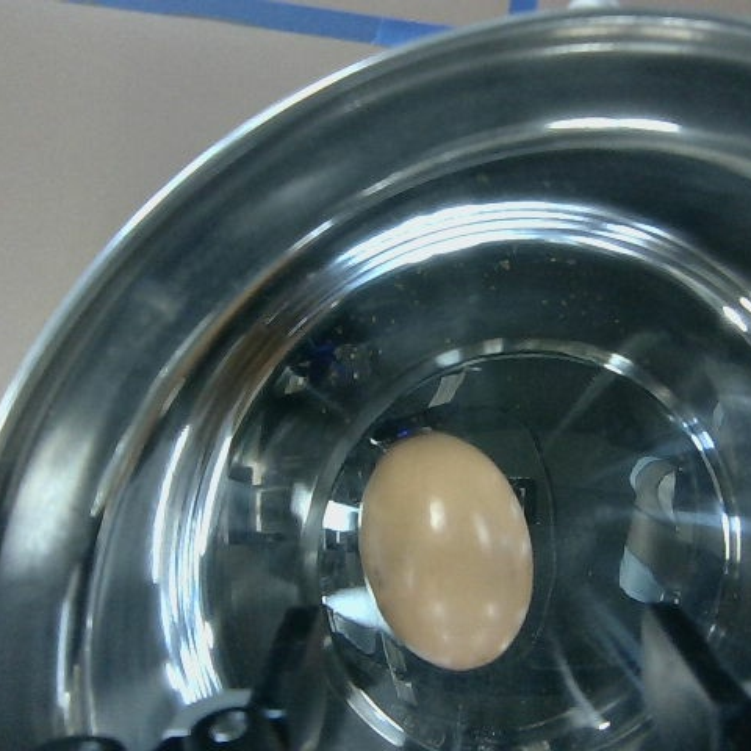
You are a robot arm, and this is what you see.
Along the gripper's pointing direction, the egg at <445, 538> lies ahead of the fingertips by 22mm.
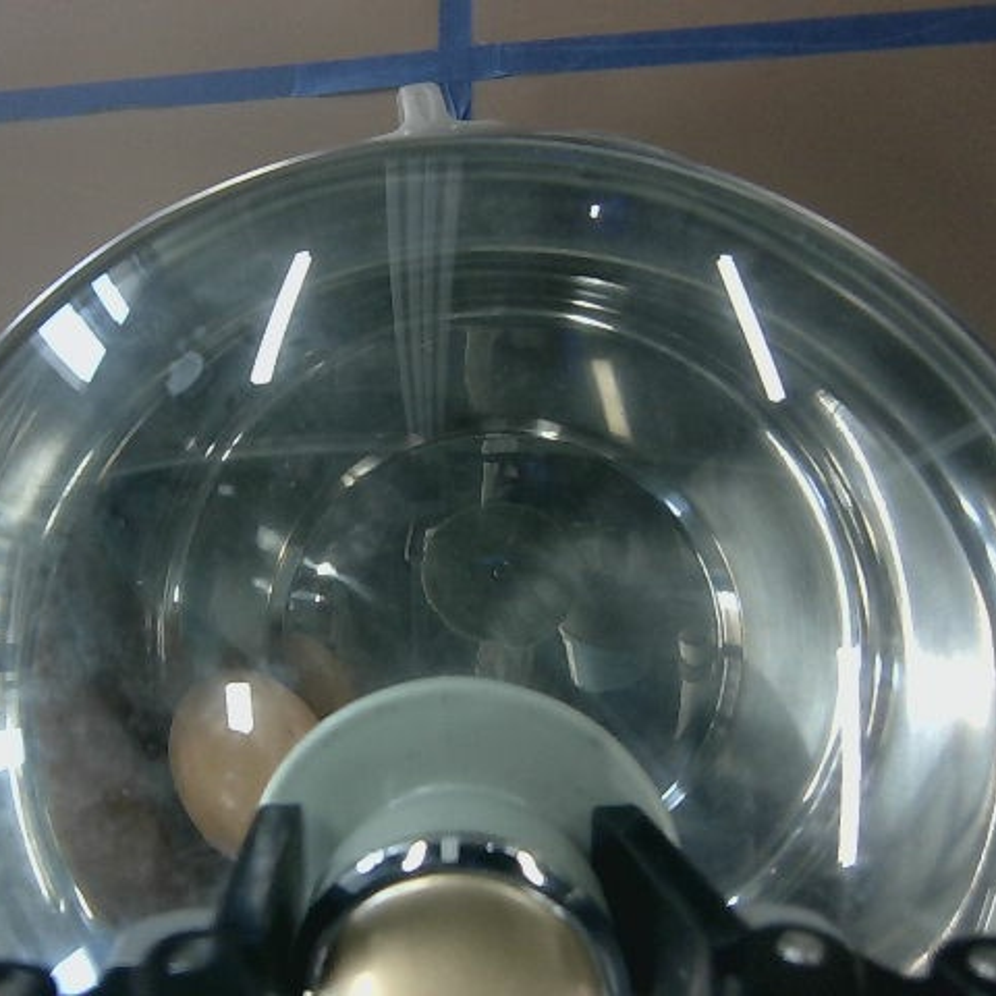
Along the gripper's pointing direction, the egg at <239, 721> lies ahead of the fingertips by 95mm.
